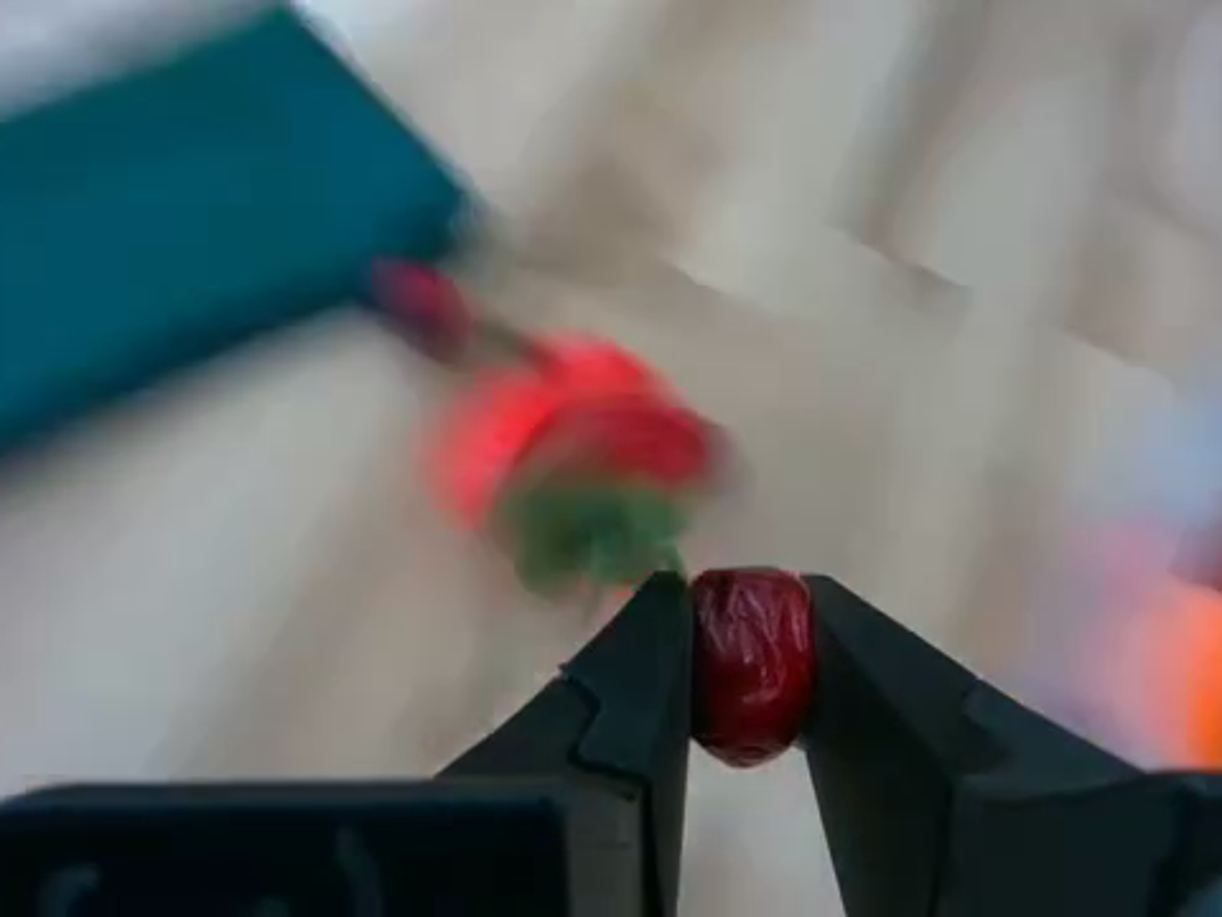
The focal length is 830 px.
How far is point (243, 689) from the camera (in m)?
0.200
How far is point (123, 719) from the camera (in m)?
0.193
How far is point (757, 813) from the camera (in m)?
0.204
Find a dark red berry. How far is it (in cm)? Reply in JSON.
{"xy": [749, 666], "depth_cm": 9.0}
